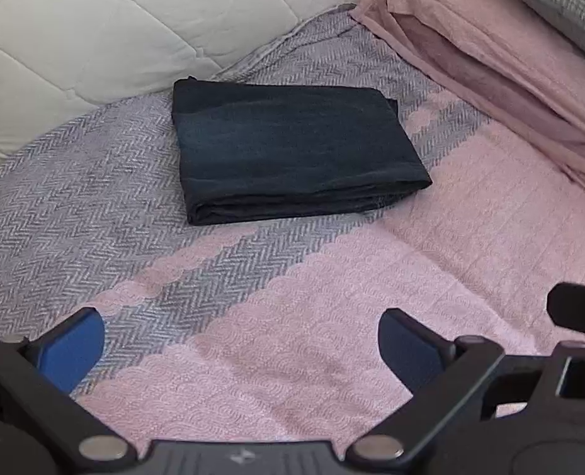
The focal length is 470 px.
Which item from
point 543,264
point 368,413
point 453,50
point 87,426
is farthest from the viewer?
point 453,50

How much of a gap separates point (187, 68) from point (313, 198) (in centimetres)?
32.4

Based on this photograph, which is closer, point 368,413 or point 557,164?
point 368,413

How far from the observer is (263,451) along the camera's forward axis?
63mm

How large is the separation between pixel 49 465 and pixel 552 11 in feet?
2.849

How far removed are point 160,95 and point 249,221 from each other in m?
0.278

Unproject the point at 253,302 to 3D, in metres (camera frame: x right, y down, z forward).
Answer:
(-0.041, 0.069, 0.501)

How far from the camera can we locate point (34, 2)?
0.512 m

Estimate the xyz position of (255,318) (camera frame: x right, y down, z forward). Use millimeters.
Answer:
(-37, 85, 490)

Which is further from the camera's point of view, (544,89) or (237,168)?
(544,89)

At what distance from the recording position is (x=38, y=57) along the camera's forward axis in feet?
1.794

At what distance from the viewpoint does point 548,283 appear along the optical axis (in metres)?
0.561

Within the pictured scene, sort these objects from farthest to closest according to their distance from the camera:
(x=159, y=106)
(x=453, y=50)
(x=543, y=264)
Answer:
(x=453, y=50) > (x=159, y=106) > (x=543, y=264)

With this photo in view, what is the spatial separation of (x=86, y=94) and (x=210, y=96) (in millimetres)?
186

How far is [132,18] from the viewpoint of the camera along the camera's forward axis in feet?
2.000

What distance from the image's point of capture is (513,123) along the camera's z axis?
0.721m

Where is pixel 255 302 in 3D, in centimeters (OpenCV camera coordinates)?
(-3.8, 6.9, 50.2)

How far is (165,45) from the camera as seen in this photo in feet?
2.184

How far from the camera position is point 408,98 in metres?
0.750

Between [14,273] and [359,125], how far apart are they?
50.1 centimetres

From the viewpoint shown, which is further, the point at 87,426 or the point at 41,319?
the point at 41,319

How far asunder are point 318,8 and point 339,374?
0.680 m

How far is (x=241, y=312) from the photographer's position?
1.616ft
